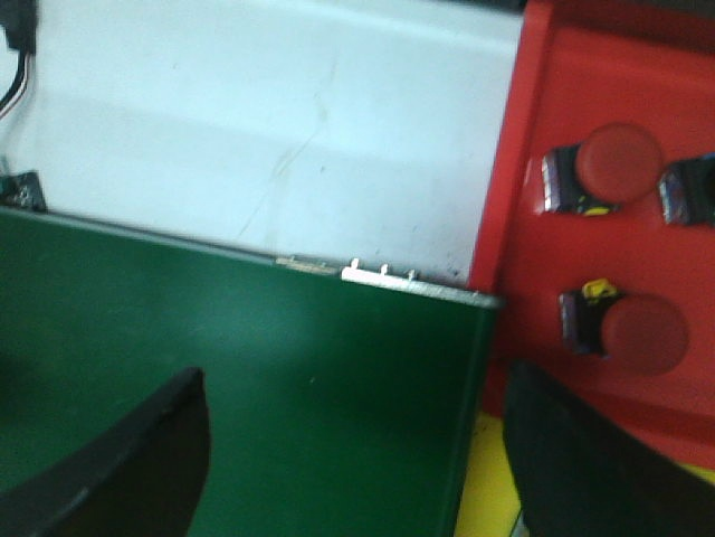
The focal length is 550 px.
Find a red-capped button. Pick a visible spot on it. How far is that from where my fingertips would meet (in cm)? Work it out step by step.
Where the fingertips would meet: pixel (368, 407), depth ≈ 11.7 cm
Red-capped button: pixel (619, 159), depth ≈ 24.8 cm
Forward = object depth - fingertip depth = 24.8 - 11.7 = 13.1 cm
Right of the fingertips ≈ 11.6 cm
Down from the fingertips ≈ -7.5 cm
Distance = √(forward² + right² + down²) = √(13.1² + 11.6² + (-7.5)²) = 19.0 cm
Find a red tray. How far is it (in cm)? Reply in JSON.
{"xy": [599, 62], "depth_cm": 32.4}
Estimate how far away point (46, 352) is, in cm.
26.8
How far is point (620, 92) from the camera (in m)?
0.32
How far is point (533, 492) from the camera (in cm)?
10.0
